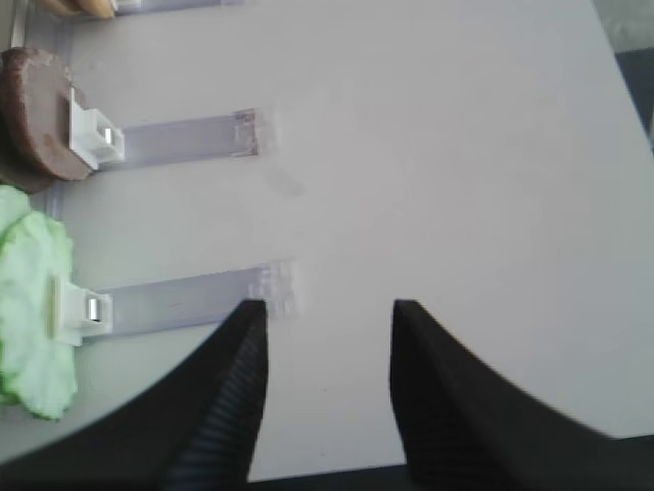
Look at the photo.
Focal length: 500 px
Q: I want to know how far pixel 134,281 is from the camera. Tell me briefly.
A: Somewhere near 34.9 centimetres.
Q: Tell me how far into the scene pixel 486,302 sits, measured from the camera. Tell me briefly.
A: Depth: 33.7 centimetres.
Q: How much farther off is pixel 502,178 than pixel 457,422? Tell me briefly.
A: 29.6 centimetres behind.
